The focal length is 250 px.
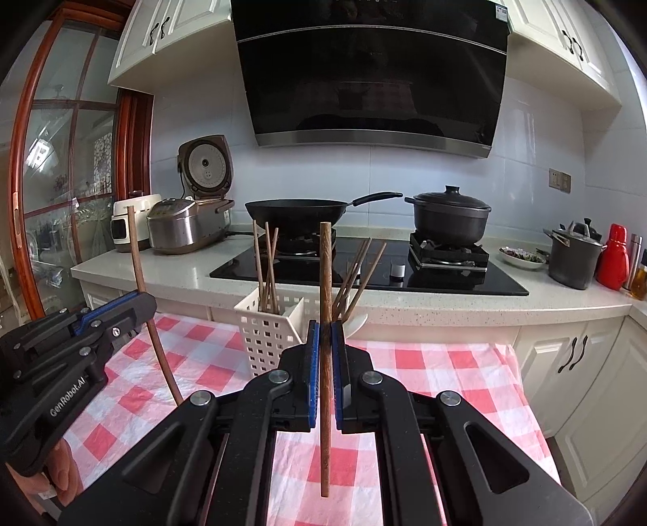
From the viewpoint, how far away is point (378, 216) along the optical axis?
3.249ft

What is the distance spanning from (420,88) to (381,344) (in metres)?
0.782

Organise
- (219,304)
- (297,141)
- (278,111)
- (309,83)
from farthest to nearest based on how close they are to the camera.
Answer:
1. (297,141)
2. (278,111)
3. (309,83)
4. (219,304)

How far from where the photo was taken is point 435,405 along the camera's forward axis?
0.217ft

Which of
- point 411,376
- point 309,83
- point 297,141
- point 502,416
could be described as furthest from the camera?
point 297,141

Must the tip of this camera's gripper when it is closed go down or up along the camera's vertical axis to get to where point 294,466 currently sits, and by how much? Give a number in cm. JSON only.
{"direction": "down", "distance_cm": 20.9}

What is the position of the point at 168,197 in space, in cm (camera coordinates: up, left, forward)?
(37.3, 84.0, 110.8)

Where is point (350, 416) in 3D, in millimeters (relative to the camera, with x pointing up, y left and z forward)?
(-46, -8, 67)

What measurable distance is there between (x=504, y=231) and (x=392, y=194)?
60.1cm

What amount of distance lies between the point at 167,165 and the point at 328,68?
95.5 cm

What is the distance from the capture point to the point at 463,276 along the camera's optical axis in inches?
22.81

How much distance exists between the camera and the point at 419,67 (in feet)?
1.847

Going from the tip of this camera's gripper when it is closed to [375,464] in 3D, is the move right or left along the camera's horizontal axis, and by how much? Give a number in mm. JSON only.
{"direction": "right", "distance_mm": 62}

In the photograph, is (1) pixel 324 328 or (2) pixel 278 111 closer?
(1) pixel 324 328

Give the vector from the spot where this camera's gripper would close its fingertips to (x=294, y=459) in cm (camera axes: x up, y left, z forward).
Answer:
(-20.6, 3.9, 11.7)

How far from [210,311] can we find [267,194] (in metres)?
0.635

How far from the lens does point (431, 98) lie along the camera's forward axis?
2.096ft

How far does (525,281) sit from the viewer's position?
544 millimetres

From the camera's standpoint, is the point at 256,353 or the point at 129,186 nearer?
the point at 256,353

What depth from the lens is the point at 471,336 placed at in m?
0.454

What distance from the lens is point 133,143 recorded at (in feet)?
3.150

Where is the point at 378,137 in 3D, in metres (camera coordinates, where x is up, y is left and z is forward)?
(0.466, -0.192, 0.795)

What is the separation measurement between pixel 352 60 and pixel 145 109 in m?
1.156

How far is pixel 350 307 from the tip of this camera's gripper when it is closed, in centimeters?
22.0

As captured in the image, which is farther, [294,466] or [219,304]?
[219,304]

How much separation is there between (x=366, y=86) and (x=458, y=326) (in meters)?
0.752

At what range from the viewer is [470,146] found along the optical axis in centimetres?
73.4
